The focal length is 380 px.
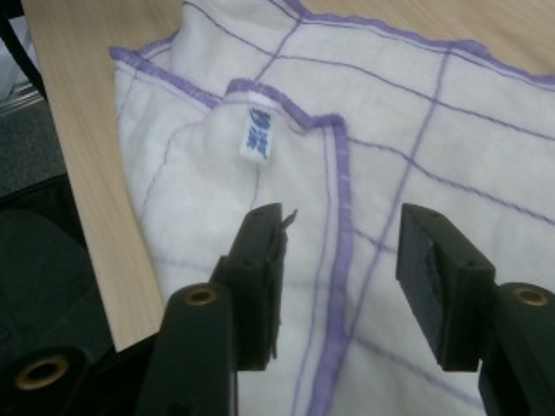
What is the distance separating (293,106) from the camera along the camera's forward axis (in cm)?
20.2

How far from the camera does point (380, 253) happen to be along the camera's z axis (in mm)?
160

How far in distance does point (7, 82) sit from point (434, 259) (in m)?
1.583

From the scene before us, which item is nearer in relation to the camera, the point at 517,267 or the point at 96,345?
the point at 517,267

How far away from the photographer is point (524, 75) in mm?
197

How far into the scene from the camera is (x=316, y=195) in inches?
6.92

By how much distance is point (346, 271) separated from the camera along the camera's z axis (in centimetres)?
15.7

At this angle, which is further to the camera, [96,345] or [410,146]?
[96,345]

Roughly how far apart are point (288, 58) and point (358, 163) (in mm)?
83

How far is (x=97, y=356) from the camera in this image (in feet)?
0.798

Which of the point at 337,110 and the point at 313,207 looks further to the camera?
the point at 337,110

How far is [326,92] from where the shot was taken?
204mm

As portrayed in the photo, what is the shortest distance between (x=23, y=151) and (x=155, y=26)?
3.741 ft

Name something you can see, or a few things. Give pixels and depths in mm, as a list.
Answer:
- small blue label (255, 132): 196 mm

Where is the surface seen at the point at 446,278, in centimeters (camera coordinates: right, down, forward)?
(3.4, 1.4, 7.3)

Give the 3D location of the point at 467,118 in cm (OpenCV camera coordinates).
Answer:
(9.8, -4.6, 18.7)

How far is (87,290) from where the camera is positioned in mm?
266

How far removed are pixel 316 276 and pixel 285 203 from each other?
0.124 feet
